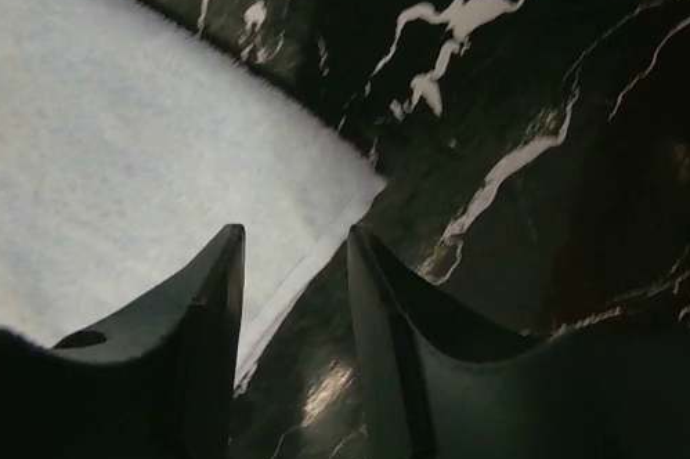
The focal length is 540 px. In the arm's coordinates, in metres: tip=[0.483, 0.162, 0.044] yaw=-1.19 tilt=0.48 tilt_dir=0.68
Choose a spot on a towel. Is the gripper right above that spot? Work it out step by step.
Towel: at (54, 144)
Spot straight below the gripper: (313, 175)
Gap right in the picture ≈ -0.096 m
Gap up in the picture ≈ 0.005 m
Picture right, in the arm's axes = (cos(yaw), sin(yaw)) = (cos(-1.19), sin(-1.19)) = (0.372, -0.928)
Picture up, in the arm's axes = (-sin(yaw), cos(yaw)) = (0.928, 0.372)
Move = gap right × picture right + gap up × picture up = -0.096 × (0.372, -0.928) + 0.005 × (0.928, 0.372) = (-0.031, 0.091) m
New position = tip + move = (0.483, 0.162) + (-0.031, 0.091) = (0.452, 0.253) m
Distance to move = √((-0.031)² + 0.091²) = 0.096 m
Lined up (within 0.02 m)? 0.096 ≥ 0.02, so no
